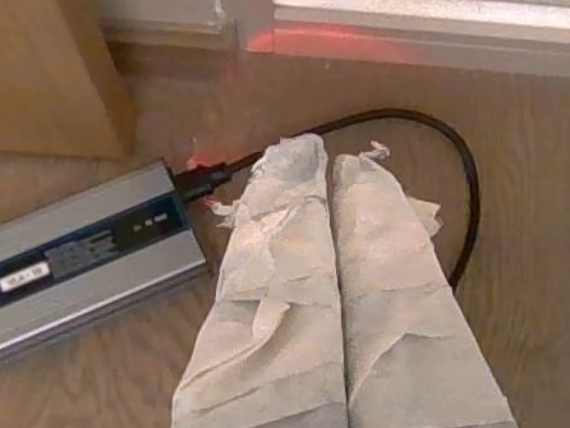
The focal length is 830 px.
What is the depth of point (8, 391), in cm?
72.3
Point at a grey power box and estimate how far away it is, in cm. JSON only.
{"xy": [100, 249], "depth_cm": 70.7}
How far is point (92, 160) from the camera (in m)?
0.788
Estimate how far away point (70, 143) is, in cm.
74.7
